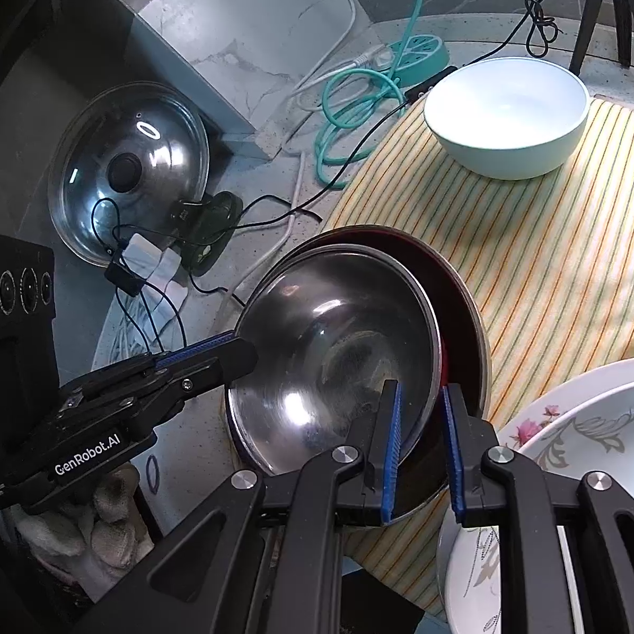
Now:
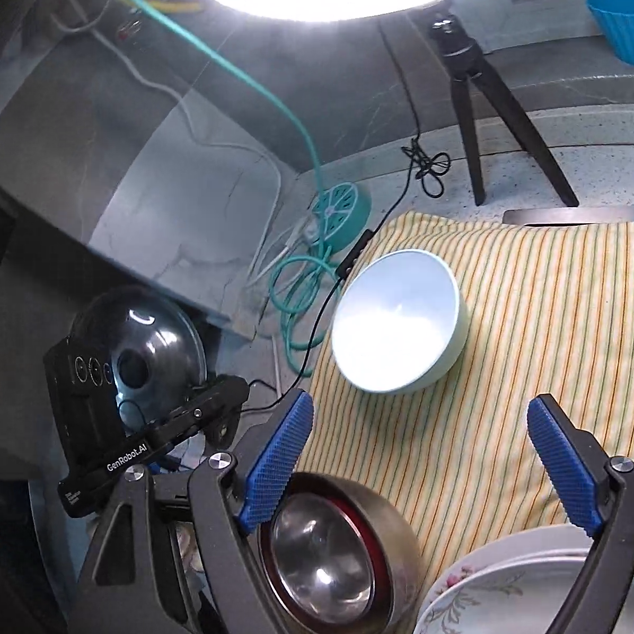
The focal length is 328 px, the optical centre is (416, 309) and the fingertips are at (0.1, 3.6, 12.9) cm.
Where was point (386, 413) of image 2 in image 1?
[456, 207]
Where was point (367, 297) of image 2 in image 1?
[474, 86]
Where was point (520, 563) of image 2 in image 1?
out of view
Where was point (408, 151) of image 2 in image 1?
[529, 7]
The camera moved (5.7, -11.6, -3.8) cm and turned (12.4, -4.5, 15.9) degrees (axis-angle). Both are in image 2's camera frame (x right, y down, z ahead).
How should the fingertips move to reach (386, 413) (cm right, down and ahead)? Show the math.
In image 1: (456, 207)
Lens distortion: small
With the camera's turn undone = (456, 207) rotated by (-12.4, 4.5, -15.9) degrees = (461, 269)
Parallax in y = 269 − 413 = -144 px
Pixels from centre = 269 − 309 = -40 px
Depth = (focal length × move down − pixels from centre × move ahead) ÷ parallax = (328 × (-11.6) − (-40) × (-3.8)) ÷ (-144) = (-3804.8 − 152) ÷ (-144) = -3956.8 ÷ (-144) = 27.5 cm
Right of the camera ≈ -2.6 cm
Down from the camera ≈ 9.0 cm
From the fingertips = (right, down, depth) − fingertips = (-2.6, 9.0, 27.5) − (0.1, 3.6, 12.9) = (-2.7, 5.4, 14.6) cm
Between the fingers? no
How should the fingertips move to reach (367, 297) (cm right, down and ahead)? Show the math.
In image 1: (474, 86)
Lens distortion: too large to triangulate
Depth ≈ 26.6 cm
Right of the camera = (x − centre x) × depth ÷ focal length = (367 − 416) × 26.6 ÷ 328 = -4.0 cm
Down from the camera = (y − centre y) × depth ÷ focal length = (297 − 309) × 26.6 ÷ 328 = -1.0 cm
From the fingertips = (right, down, depth) − fingertips = (-4.0, -1.0, 26.6) − (0.1, 3.6, 12.9) = (-4.1, -4.6, 13.7) cm
Between the fingers? no
